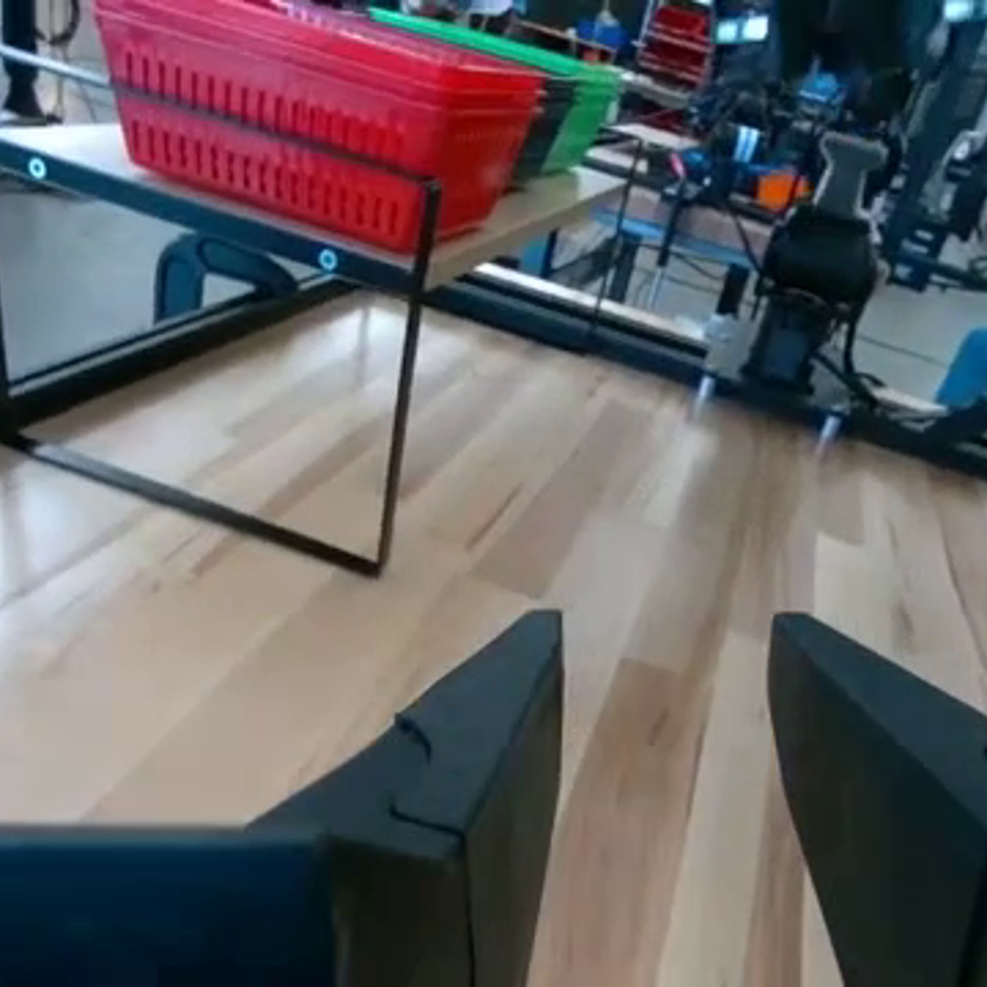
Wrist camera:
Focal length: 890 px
Operator: How far off is the red perforated plastic basket at x=311, y=72 from the hand's fingertips, in cm?
Robot: 28.7
